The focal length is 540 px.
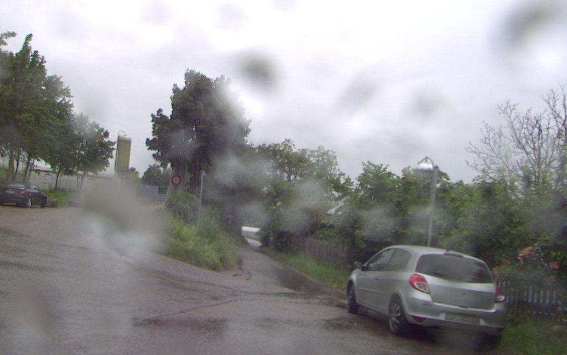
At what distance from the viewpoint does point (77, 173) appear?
67971 mm

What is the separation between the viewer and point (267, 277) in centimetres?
1919

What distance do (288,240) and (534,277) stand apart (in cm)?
2024

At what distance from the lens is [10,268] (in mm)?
9381

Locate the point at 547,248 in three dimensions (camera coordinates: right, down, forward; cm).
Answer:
(447, 119, 999)

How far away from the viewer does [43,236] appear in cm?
1543

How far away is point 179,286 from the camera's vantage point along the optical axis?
10967mm

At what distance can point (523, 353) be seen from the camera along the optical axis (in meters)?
8.94

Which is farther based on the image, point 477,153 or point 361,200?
point 477,153

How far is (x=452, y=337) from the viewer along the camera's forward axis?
34.0 ft

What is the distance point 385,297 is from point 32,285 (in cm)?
595

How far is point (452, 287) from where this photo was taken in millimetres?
8789

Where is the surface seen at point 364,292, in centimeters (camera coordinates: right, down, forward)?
(156, 218, 1083)

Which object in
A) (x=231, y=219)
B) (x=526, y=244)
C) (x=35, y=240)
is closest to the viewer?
(x=526, y=244)

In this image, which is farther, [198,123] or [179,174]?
[179,174]

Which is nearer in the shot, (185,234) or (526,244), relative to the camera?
(526,244)

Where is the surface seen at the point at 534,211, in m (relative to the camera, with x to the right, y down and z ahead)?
(4.91, 0.68, 11.55)

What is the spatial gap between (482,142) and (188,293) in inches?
841

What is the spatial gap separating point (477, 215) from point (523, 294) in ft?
5.61

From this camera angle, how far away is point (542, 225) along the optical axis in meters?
10.8

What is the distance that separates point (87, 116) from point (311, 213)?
128ft

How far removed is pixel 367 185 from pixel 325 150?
48294mm

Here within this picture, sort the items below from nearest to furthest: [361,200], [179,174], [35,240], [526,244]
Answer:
[526,244] < [35,240] < [361,200] < [179,174]
